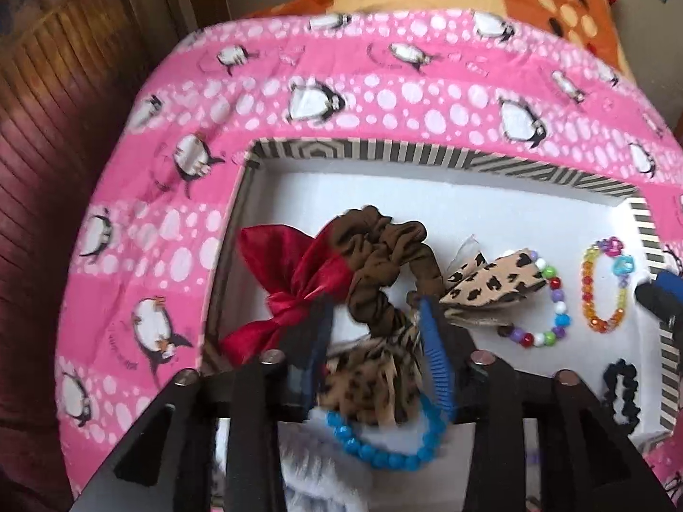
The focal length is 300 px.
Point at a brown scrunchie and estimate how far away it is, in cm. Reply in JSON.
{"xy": [374, 247], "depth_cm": 15.5}
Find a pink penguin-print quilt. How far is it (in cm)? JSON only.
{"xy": [459, 79], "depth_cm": 24.4}
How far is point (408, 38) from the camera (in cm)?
26.5
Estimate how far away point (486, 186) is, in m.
0.208
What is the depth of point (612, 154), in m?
0.239
